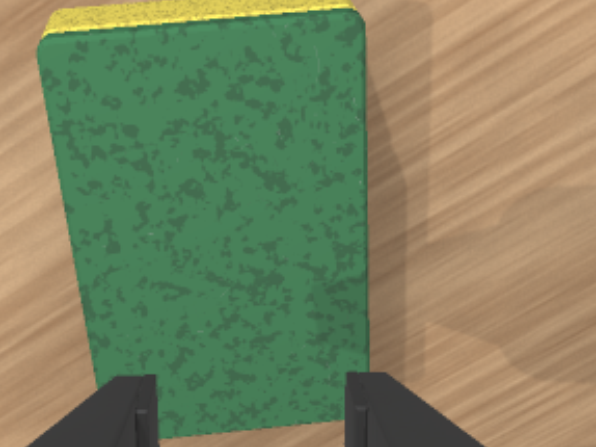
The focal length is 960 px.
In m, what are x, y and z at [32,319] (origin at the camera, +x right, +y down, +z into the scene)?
(-0.069, 0.025, 0.248)

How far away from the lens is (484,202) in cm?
24.9

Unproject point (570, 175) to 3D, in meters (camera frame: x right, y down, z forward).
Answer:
(0.069, -0.012, 0.248)

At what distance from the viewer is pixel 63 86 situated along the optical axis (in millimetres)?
195

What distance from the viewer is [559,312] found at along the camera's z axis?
26.7cm

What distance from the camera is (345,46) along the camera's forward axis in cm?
19.9

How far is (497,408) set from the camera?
0.915 feet

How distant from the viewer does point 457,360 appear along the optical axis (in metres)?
0.270

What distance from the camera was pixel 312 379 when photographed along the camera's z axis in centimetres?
23.4

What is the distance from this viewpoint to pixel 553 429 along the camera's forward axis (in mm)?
285

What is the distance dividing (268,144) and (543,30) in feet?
0.242
